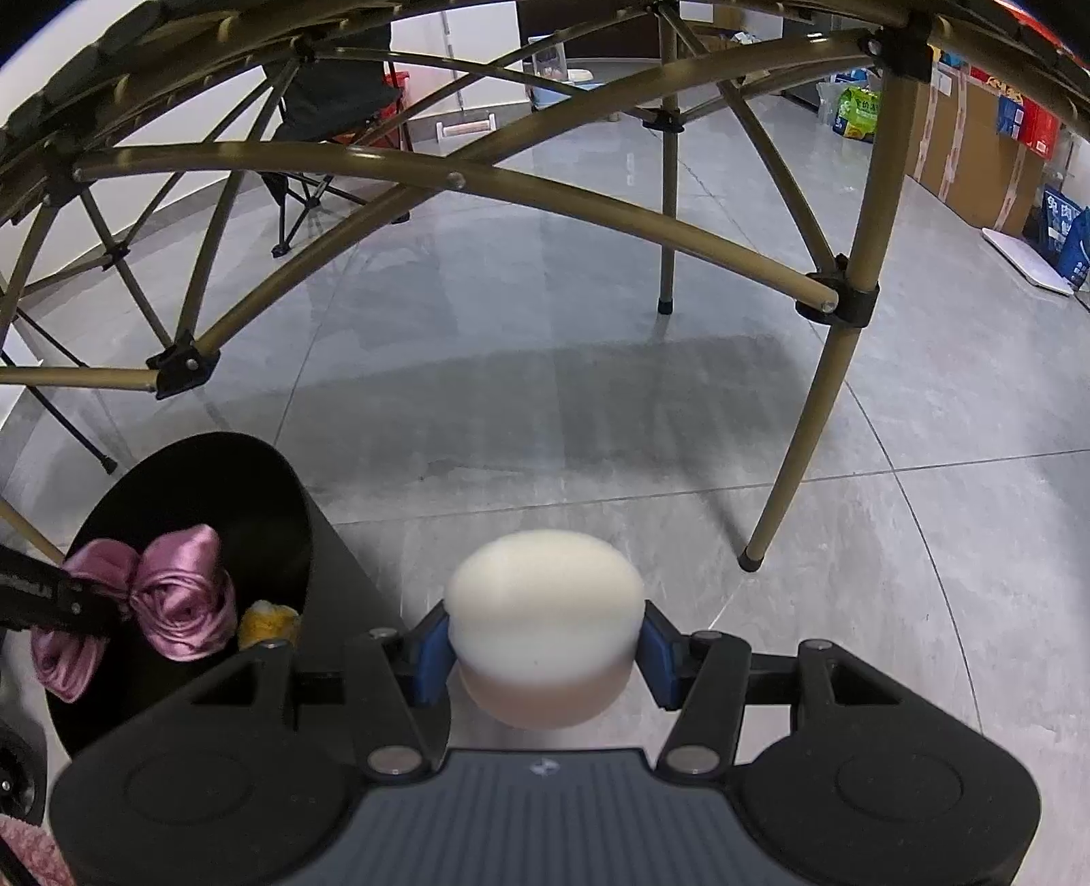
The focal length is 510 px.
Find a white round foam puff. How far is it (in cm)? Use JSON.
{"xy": [546, 614], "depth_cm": 11.8}
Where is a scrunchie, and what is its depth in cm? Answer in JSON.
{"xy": [181, 600], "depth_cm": 17.0}
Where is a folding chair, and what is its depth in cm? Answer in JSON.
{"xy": [321, 110], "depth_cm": 93.0}
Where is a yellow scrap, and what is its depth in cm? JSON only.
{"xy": [270, 624], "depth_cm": 35.4}
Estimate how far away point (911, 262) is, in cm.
82.4
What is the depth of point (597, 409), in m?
0.61
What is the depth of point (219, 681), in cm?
7.0
